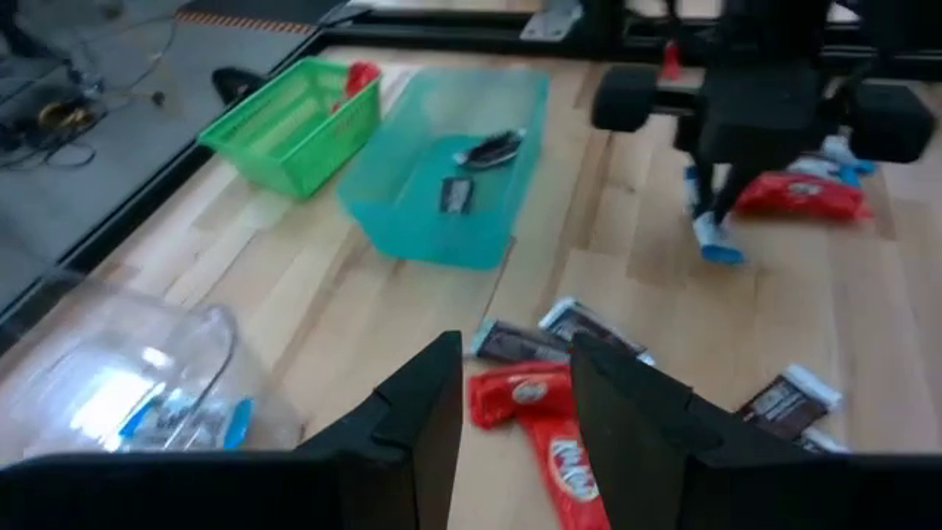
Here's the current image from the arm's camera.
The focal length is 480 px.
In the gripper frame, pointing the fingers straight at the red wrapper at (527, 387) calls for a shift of 2.0 cm to the right and 10.3 cm down.
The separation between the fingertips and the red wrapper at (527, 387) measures 17.4 cm.
